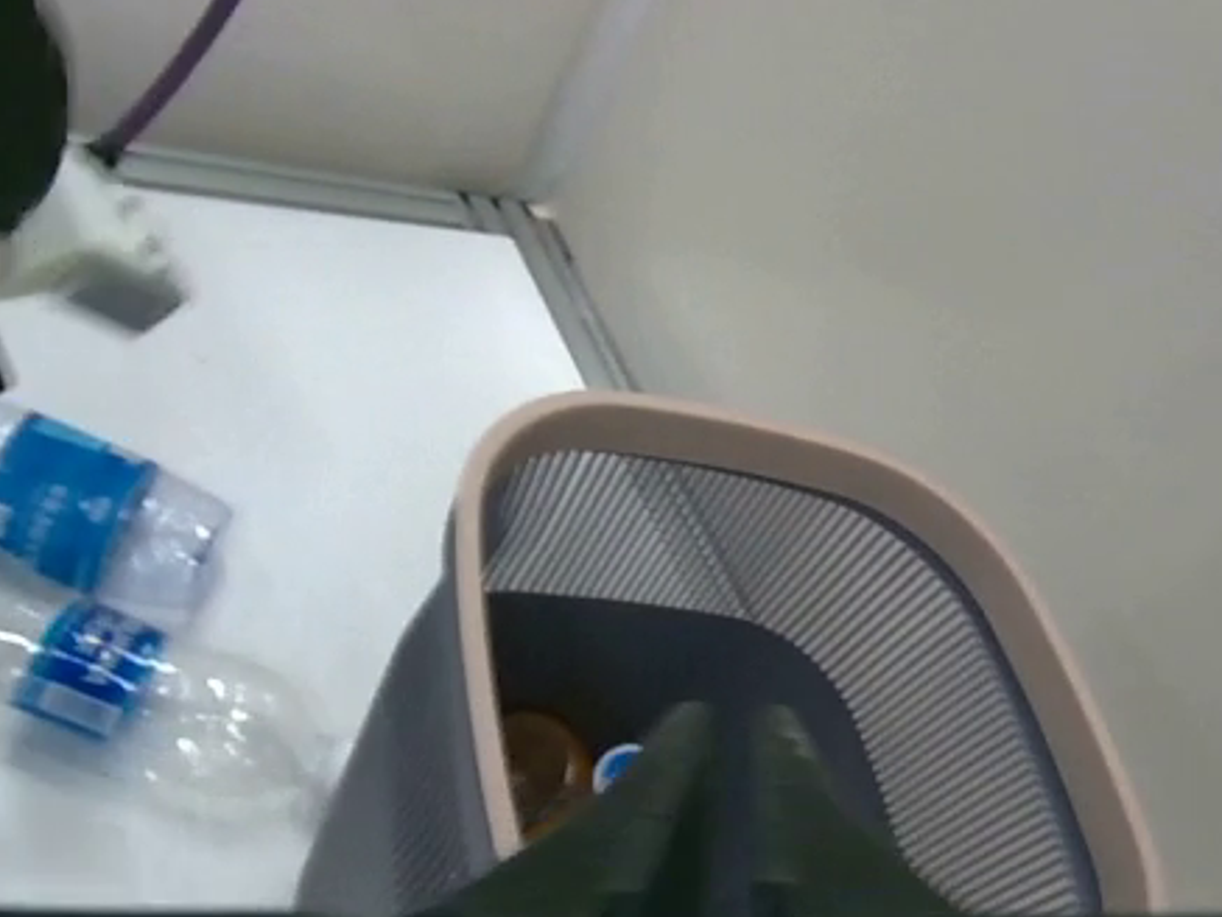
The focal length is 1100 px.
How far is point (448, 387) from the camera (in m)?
0.788
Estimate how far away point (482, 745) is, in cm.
28.7
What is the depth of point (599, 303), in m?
0.956
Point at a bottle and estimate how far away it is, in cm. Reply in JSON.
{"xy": [26, 493], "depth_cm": 53.0}
